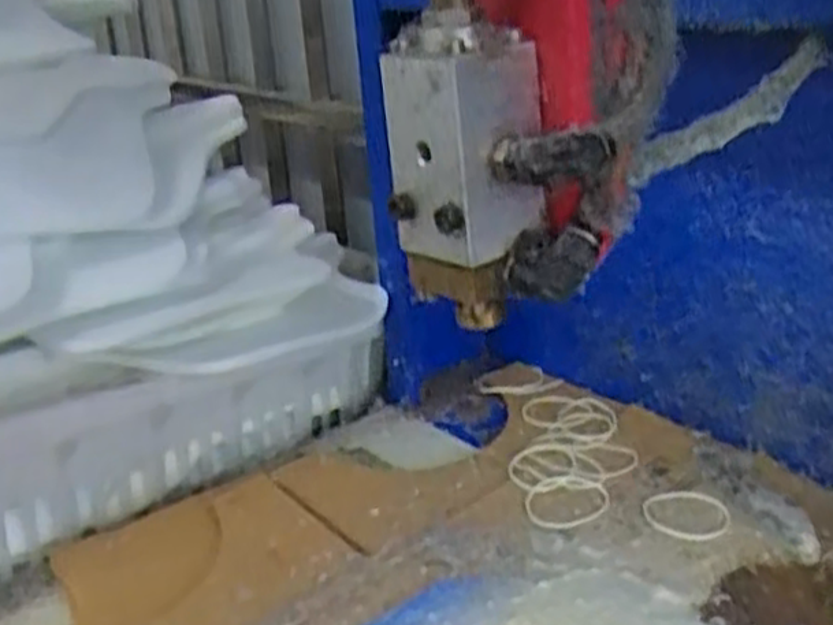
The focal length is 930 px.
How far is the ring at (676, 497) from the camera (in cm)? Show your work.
Endpoints: (642, 512), (731, 518)
Actual span ~ 5.6 cm
Span in pixels = sqrt((731 - 642)**2 + (518 - 512)**2) = 89 px
Depth = focal length * actual span / span in pixels = 930 * 5.6 / 89 = 58.5 cm
